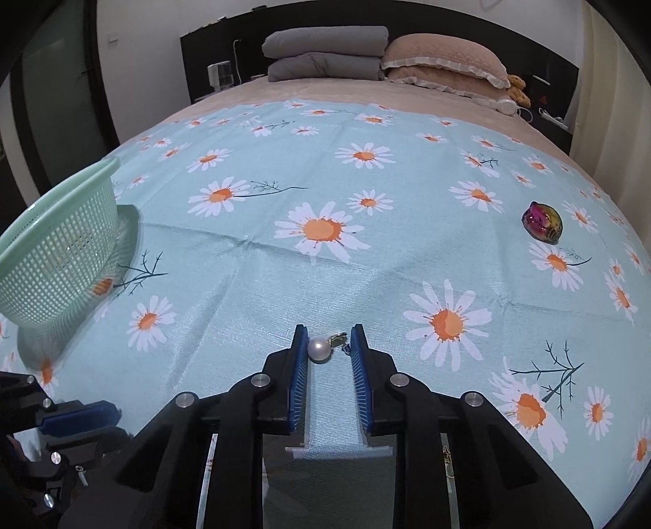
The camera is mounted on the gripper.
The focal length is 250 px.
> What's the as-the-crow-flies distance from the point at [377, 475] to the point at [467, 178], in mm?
268 millimeters
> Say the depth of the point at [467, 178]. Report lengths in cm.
22.3 centimeters
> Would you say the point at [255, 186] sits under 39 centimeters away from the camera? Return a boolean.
True
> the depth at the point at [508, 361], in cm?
10.2 centimeters
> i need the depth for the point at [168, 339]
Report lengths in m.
0.116 meters
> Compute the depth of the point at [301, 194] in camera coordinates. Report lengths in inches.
7.8 inches
